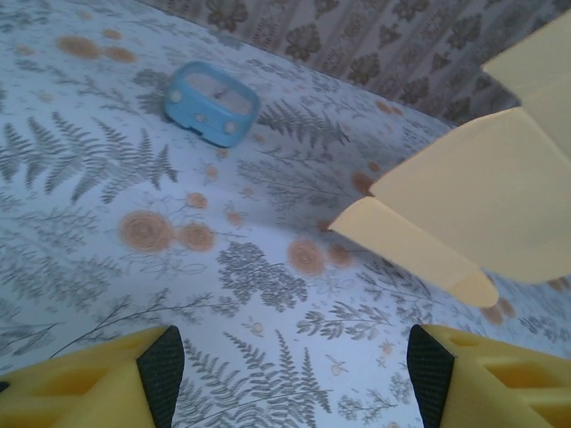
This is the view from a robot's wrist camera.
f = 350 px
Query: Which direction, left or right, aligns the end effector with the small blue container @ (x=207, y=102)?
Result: Left
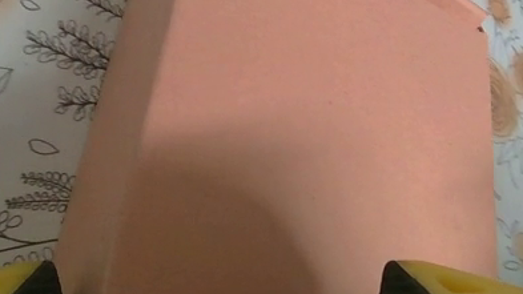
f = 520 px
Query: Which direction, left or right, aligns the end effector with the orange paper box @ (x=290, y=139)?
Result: Right
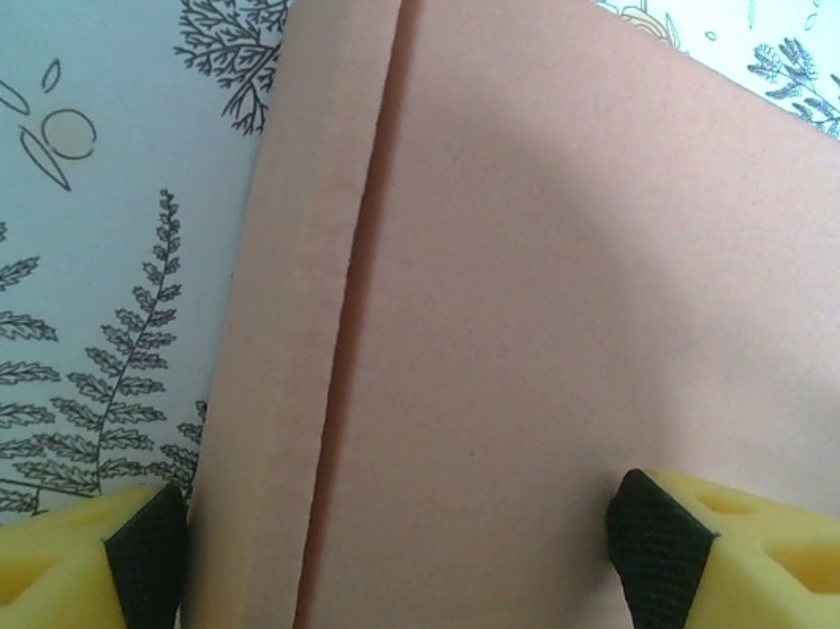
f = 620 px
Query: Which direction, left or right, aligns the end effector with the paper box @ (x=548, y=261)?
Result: Right
